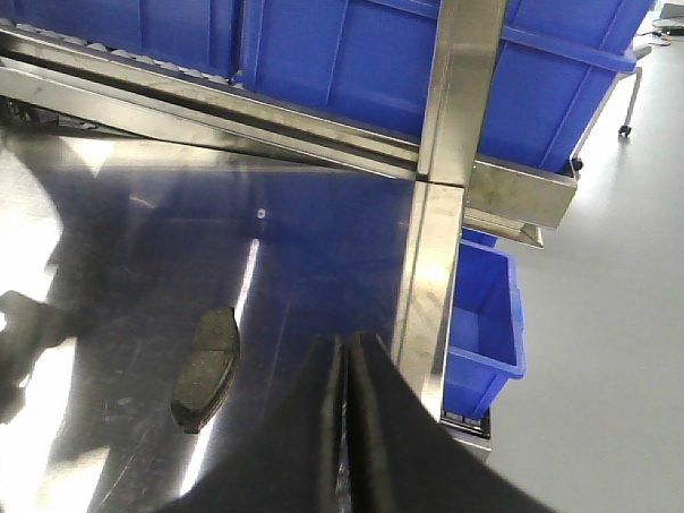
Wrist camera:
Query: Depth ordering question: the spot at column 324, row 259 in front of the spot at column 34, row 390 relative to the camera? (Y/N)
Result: N
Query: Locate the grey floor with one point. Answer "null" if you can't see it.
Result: column 617, row 321
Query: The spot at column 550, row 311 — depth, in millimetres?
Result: 1681
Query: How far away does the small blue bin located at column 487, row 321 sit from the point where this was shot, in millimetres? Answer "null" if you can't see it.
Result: 1505
